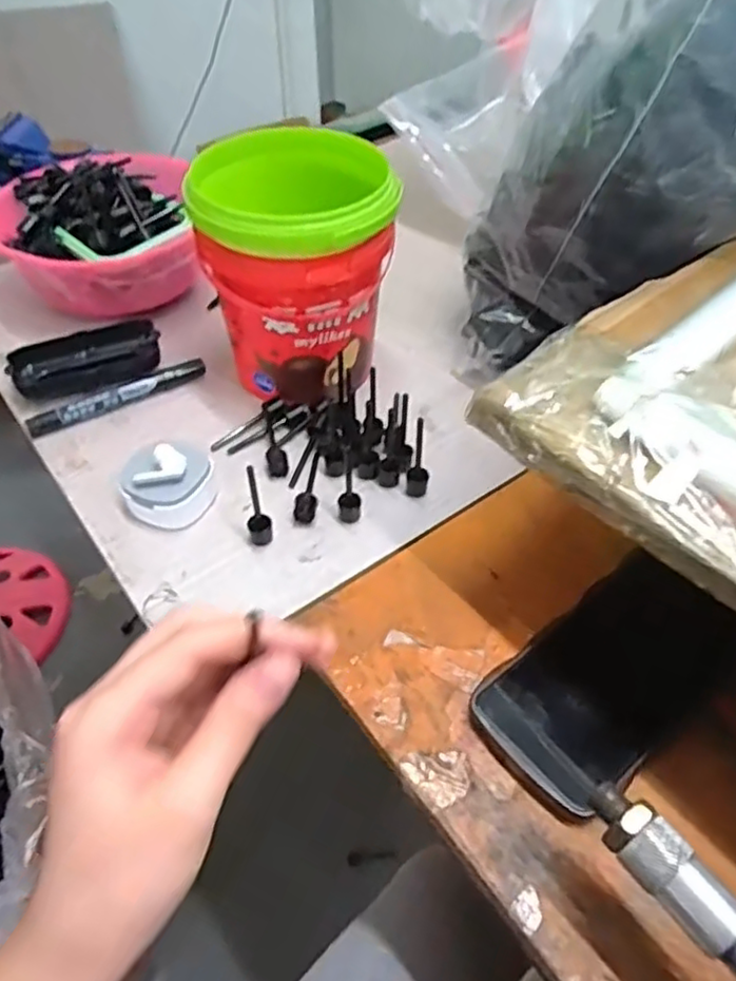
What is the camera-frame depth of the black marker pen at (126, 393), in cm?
52.0
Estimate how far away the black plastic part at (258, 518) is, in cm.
41.5
